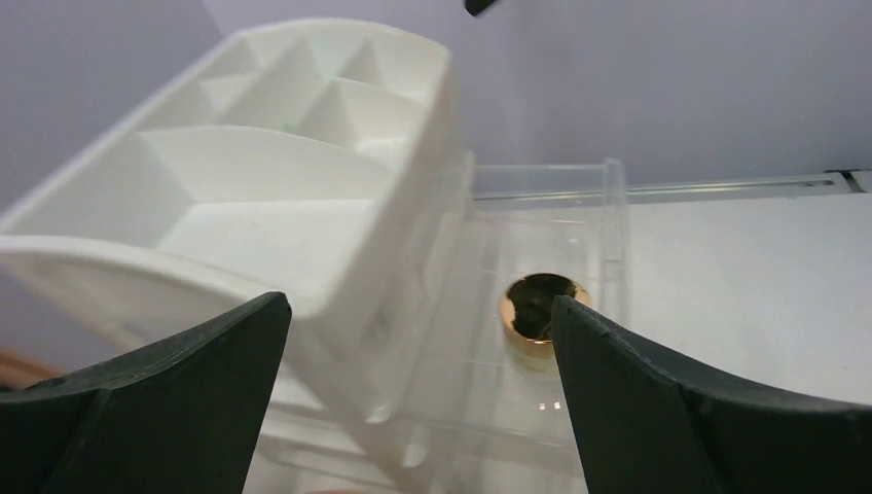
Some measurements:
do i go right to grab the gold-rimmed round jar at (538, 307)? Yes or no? Yes
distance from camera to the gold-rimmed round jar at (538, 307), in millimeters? Roughly 274mm
